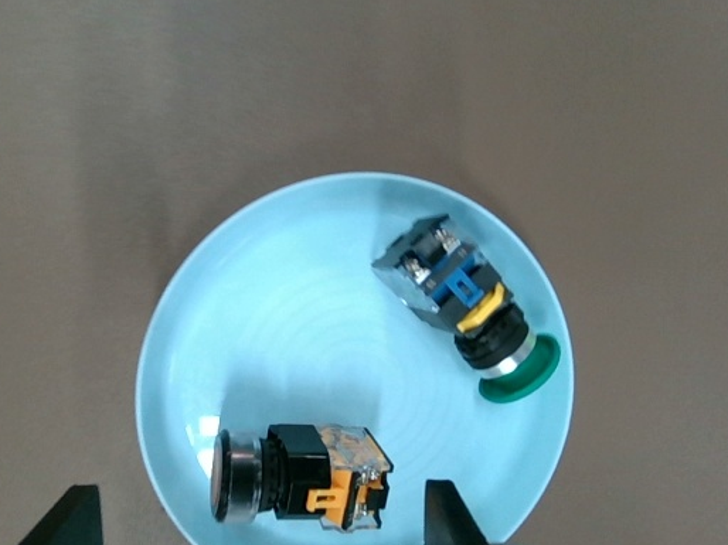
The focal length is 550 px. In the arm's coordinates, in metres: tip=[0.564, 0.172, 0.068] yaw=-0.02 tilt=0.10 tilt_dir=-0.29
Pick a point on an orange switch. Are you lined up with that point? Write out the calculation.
Orange switch: pixel (305, 476)
Where the gripper would land: (261, 433)
Gap right in the image ≈ 0.016 m
Gap up in the image ≈ -0.013 m
Image right, in the arm's axes = (cos(yaw), sin(yaw)) = (cos(-0.02), sin(-0.02)) = (1.000, -0.020)
Image up, in the arm's axes = (-sin(yaw), cos(yaw)) = (0.020, 1.000)
Move = gap right × image right + gap up × image up = 0.016 × (1.000, -0.020) + (-0.013) × (0.020, 1.000) = (0.016, -0.013) m
New position = tip + move = (0.564, 0.172) + (0.016, -0.013) = (0.580, 0.159) m
Distance to move = √(0.016² + (-0.013)²) = 0.021 m
Lined up (within 0.02 m)? 0.021 ≥ 0.02, so no
